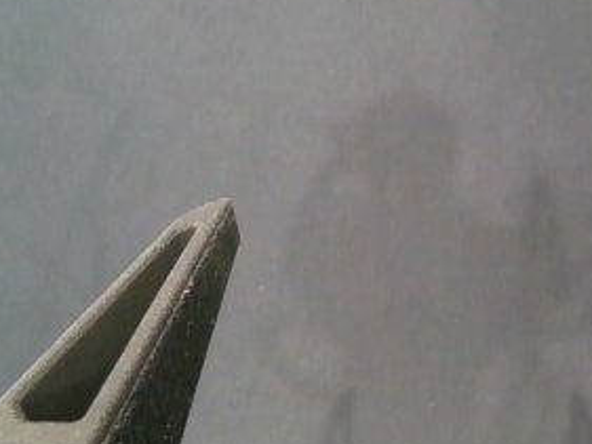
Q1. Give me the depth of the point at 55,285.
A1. ~35.5 centimetres.

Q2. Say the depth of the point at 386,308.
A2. ~32.0 centimetres.

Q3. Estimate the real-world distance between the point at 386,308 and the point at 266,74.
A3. ~13.8 centimetres.

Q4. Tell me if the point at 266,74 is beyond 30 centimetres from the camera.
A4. Yes.

